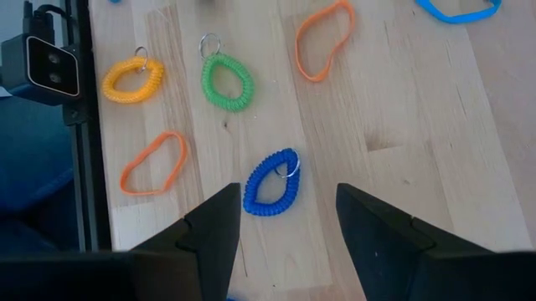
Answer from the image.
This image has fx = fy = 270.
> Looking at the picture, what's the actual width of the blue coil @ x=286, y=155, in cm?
4.0 centimeters.
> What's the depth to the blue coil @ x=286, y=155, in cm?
21.8 centimeters.
